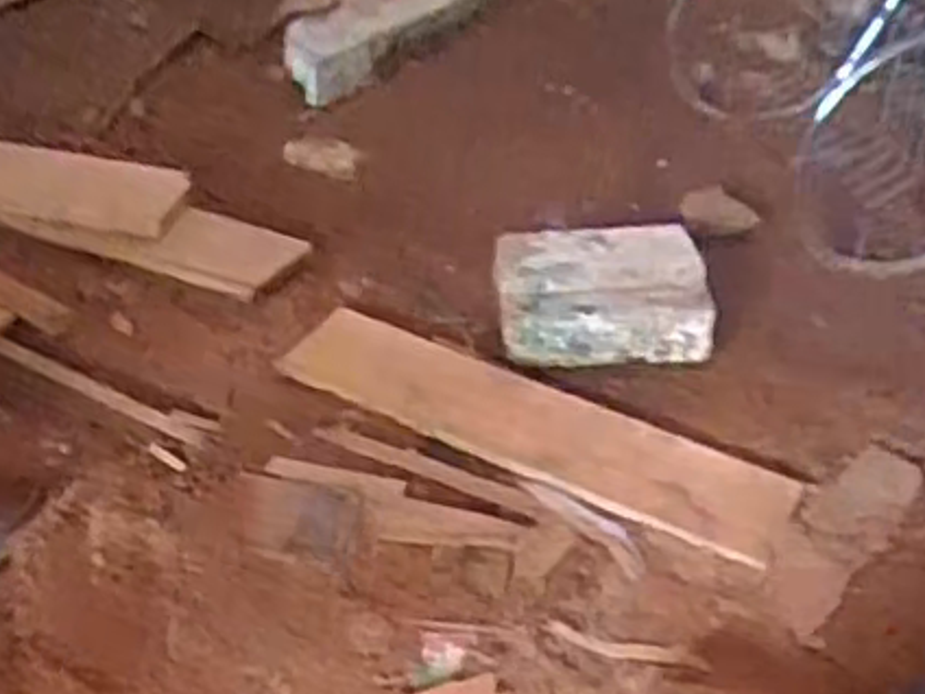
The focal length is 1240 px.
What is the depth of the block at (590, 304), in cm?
105.2
